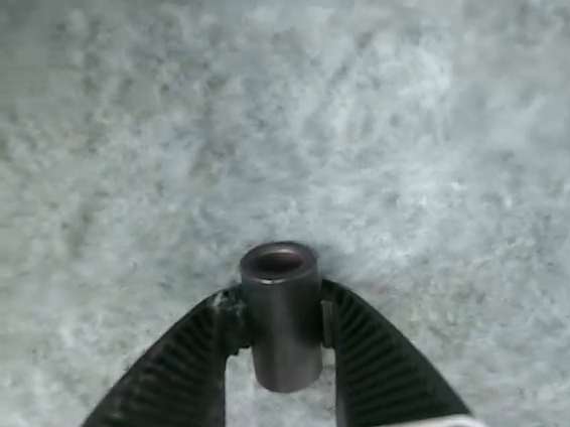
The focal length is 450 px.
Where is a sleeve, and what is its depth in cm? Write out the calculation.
Pixel: (281, 332)
Edge pixels: (279, 241), (287, 391)
Size in pixels = sqrt((287 - 279)^2 + (391 - 241)^2) = 150 px
Physical size: about 3.9 cm
Distance = focal length * physical size / size in pixels = 450 * 3.9 / 150 = 11.7 cm
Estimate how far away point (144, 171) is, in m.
0.100
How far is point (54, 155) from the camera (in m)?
0.097
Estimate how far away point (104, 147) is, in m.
0.097
